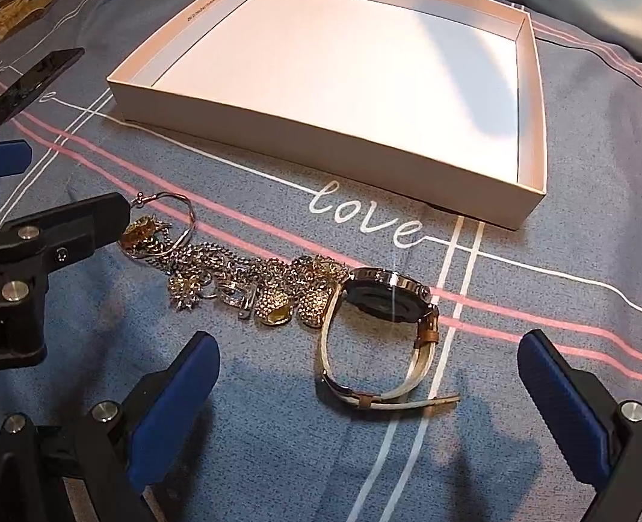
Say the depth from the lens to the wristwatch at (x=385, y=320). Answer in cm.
18.3 centimetres
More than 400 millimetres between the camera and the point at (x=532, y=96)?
no
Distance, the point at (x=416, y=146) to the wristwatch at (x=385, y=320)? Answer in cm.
11.7 centimetres
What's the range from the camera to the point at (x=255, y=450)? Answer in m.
0.145 metres
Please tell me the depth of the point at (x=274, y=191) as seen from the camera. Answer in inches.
8.3 inches
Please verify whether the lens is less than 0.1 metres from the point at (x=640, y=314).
no
